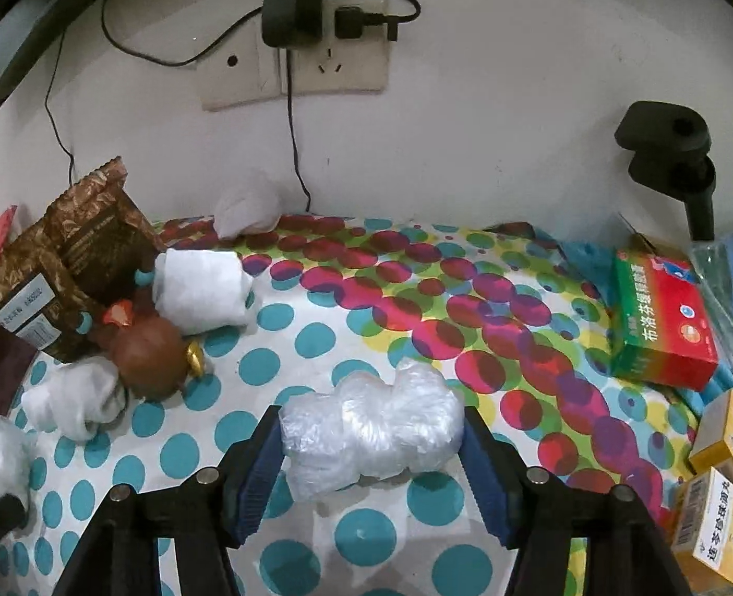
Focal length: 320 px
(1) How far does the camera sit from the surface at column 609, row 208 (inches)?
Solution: 7.6in
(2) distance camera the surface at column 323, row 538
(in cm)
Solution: 6.4cm
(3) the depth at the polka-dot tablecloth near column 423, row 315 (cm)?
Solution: 12.4cm
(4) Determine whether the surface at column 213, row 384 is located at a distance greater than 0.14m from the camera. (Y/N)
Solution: N
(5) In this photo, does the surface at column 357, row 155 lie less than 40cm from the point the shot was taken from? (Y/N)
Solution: Y
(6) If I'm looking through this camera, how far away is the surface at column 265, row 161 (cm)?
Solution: 17.8cm
